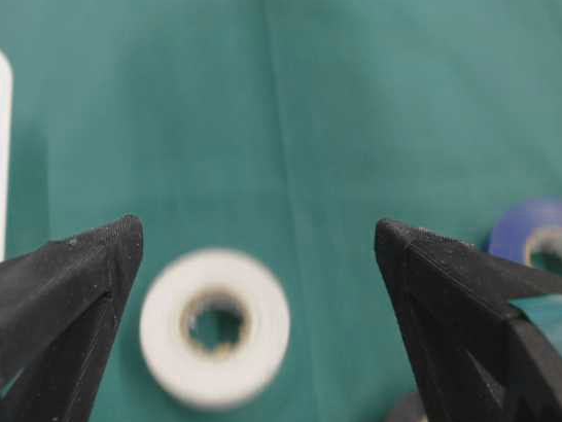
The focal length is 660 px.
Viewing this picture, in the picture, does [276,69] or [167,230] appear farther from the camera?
[276,69]

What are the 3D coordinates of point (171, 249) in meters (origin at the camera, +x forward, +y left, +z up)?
(0.374, 0.063, -0.022)

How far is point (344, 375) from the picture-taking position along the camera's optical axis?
1.140ft

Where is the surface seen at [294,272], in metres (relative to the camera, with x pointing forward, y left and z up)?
(0.373, -0.008, -0.035)

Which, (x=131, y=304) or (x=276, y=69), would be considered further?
(x=276, y=69)

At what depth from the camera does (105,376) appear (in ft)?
1.112

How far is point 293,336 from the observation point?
0.355m

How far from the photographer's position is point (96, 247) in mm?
131

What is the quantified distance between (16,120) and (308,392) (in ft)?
0.806

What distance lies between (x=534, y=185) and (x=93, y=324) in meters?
0.337

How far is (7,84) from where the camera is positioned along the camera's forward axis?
0.371 metres

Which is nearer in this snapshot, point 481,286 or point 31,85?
point 481,286

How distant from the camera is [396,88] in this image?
0.438 m

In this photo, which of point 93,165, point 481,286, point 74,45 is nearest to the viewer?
point 481,286

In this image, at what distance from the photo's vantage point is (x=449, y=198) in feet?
1.317

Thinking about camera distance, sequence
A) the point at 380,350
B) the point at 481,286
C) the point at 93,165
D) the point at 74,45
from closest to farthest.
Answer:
the point at 481,286
the point at 380,350
the point at 93,165
the point at 74,45

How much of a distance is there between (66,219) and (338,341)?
17.1cm

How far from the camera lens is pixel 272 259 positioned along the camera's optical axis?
376 millimetres

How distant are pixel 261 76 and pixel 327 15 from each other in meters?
0.072

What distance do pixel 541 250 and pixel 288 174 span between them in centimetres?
15.4

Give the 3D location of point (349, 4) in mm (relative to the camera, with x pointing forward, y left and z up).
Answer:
(470, -49, 148)

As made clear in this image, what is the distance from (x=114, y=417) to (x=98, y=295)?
0.222 m

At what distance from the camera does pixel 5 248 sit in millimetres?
367
